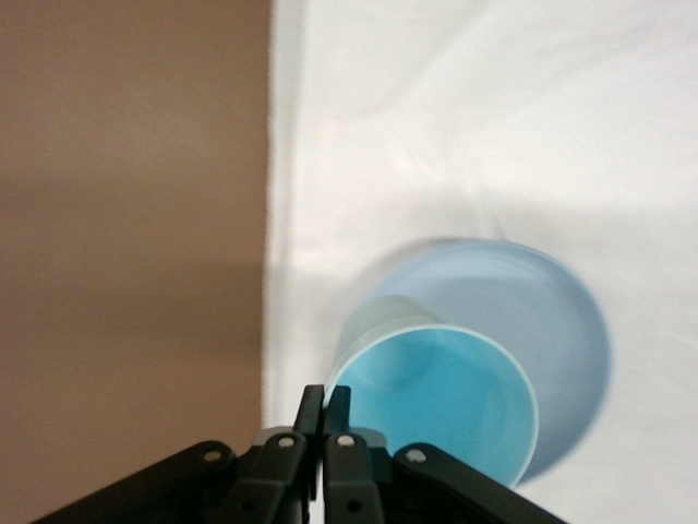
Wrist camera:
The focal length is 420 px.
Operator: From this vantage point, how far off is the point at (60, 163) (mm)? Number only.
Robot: 290
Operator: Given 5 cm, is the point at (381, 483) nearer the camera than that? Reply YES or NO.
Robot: NO
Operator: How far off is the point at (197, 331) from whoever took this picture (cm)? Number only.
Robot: 31.6
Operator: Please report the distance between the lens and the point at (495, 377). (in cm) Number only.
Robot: 18.0
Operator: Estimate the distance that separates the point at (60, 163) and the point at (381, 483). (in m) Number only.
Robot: 0.306
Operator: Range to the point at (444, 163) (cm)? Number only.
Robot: 29.2
